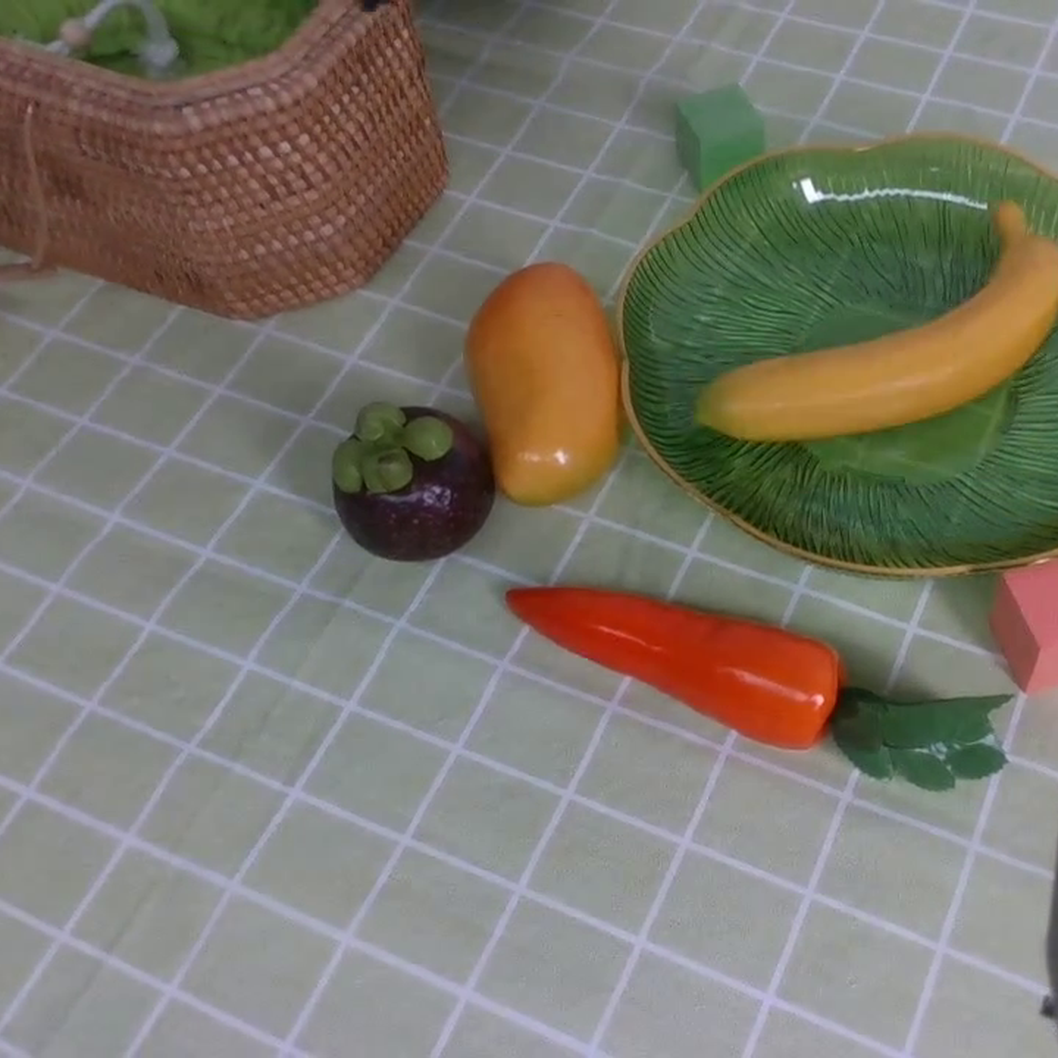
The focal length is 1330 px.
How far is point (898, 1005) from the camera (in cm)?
45.0
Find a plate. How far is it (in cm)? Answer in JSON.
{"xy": [829, 247], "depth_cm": 63.9}
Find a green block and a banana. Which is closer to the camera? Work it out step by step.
Green block: pixel (717, 119), depth ≈ 66.6 cm
Banana: pixel (861, 387), depth ≈ 53.7 cm
Depths: 53.7 < 66.6
Closer to the camera: banana
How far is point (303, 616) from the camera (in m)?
0.551
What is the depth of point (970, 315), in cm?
55.0
